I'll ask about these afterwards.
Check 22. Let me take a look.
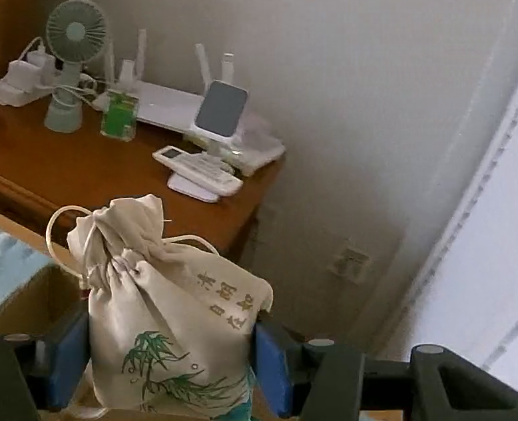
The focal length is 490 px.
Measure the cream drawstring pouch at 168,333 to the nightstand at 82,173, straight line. 0.60 m.
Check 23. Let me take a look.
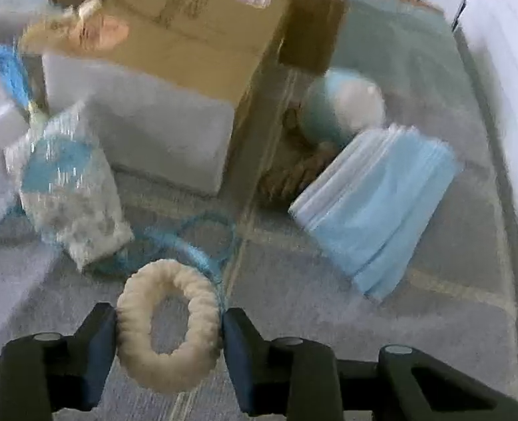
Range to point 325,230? 0.22 m.
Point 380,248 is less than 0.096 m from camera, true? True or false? False.
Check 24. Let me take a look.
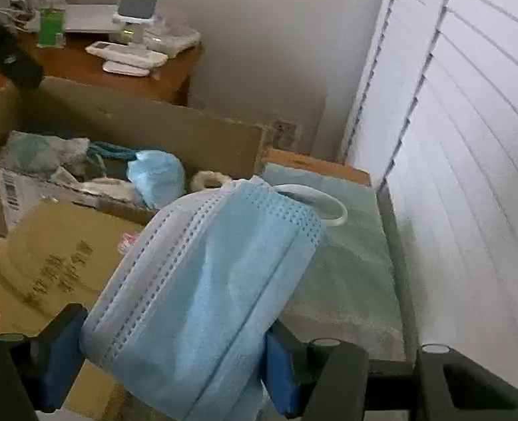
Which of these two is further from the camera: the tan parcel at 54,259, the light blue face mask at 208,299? The tan parcel.
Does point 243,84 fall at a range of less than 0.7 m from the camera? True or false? False.
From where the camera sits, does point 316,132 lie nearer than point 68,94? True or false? False.
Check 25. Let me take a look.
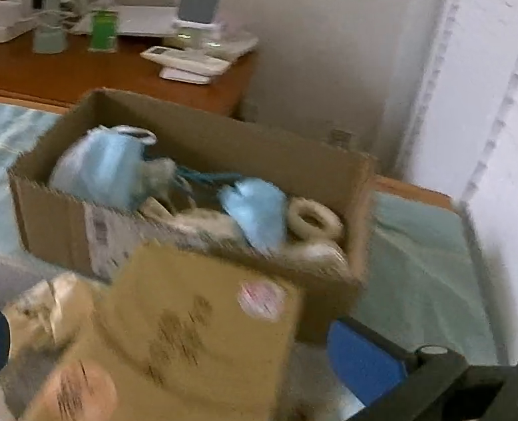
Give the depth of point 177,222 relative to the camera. 0.32 m.
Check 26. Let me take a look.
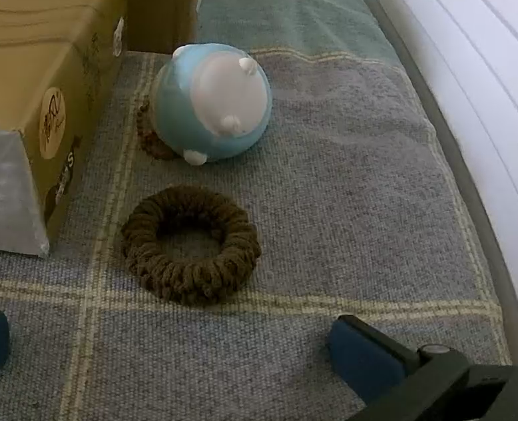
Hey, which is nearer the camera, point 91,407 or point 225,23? Point 91,407.
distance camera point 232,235 0.16 m.
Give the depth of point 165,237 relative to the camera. 0.17 m.
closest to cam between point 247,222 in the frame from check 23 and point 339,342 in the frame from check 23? Point 339,342 in the frame from check 23.
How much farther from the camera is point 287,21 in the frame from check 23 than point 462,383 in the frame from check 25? 0.23 m.
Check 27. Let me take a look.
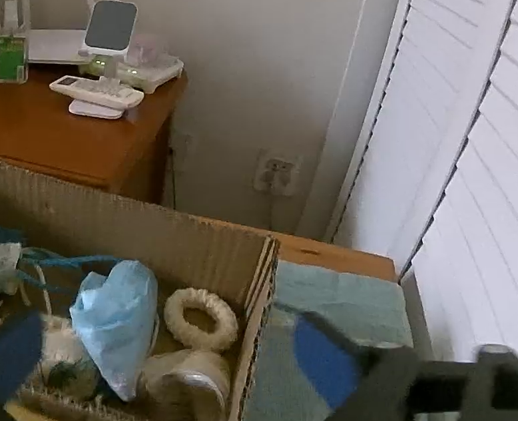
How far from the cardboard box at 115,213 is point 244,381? 0.13 m.
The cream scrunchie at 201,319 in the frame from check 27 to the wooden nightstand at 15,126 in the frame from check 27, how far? 0.42 m.
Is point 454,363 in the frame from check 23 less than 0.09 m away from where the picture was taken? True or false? False.
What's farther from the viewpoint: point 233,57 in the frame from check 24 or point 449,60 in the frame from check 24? Point 233,57 in the frame from check 24.
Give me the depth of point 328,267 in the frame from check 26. 0.18 m.
